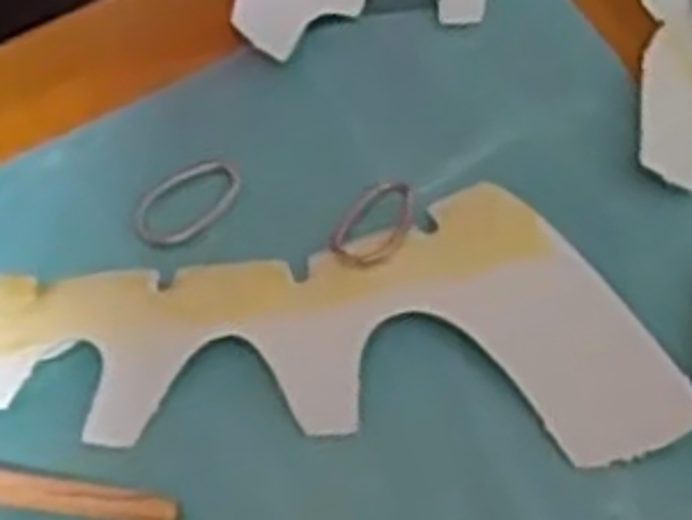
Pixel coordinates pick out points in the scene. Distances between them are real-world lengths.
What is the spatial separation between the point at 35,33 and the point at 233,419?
0.516 feet

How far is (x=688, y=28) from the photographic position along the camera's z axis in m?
0.441

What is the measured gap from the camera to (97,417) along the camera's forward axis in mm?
398

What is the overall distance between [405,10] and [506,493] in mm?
159

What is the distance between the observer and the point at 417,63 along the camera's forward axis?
44.3 cm

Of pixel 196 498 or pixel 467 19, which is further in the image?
pixel 467 19

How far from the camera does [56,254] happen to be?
1.409 feet

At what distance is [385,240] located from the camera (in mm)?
413

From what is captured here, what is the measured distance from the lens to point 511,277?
39.9 centimetres

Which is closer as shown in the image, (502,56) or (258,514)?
(258,514)

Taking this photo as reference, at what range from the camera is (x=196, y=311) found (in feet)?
1.334

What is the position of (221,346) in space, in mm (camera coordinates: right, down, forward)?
(-35, 24, 403)

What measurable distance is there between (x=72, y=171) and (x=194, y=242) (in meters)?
0.046

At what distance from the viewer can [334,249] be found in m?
0.414

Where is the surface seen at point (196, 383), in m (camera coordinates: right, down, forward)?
(-0.041, 0.034, 0.400)

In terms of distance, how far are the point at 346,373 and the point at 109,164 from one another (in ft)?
0.339

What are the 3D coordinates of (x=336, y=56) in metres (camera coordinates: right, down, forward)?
(-0.003, -0.063, 0.445)

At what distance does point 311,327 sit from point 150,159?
3.11 inches

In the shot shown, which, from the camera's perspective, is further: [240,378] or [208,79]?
[208,79]

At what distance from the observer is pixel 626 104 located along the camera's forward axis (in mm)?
426
